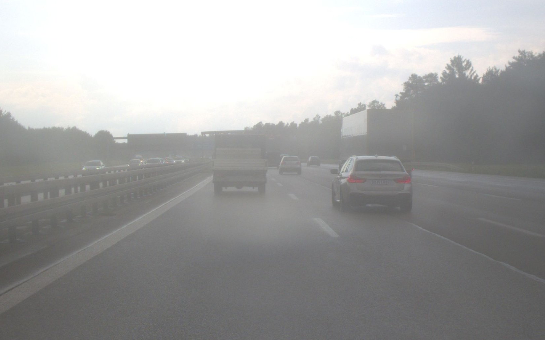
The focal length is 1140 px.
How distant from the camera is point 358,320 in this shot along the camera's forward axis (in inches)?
413

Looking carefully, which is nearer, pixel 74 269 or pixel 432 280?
pixel 432 280

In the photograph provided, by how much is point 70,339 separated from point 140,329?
0.67 meters

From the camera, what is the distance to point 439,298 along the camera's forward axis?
12019 mm

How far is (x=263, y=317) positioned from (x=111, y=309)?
1.70 meters

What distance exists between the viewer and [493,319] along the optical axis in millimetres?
10706

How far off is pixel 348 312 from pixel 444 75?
50514mm

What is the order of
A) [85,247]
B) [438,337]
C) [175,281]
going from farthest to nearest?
[85,247] > [175,281] > [438,337]

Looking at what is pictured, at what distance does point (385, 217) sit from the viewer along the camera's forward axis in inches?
1081

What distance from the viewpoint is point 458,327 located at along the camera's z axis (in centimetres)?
1007

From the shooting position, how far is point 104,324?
1015 centimetres

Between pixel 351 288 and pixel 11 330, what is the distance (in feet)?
15.1

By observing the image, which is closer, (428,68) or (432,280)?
(432,280)

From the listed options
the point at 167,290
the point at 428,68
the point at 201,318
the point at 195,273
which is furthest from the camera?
the point at 428,68

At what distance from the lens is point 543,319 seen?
10419 millimetres

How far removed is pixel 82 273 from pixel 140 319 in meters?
4.22

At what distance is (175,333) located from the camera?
384 inches

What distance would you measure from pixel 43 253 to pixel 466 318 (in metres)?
8.50

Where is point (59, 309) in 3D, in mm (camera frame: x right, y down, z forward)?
(-2105, 1378, 11254)

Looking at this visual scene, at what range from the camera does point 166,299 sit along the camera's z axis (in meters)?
11.8

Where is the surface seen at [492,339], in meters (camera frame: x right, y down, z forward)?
(1.82, 1.40, 9.43)

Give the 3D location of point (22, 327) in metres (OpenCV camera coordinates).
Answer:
(-2.18, 1.37, 9.90)
